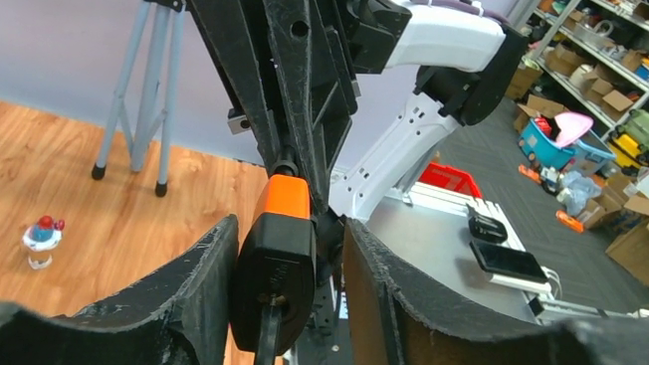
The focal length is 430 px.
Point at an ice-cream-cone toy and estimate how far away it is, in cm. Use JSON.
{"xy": [42, 238], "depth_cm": 51.3}
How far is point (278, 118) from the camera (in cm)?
19.3
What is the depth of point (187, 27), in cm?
73.5
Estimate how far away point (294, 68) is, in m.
0.189
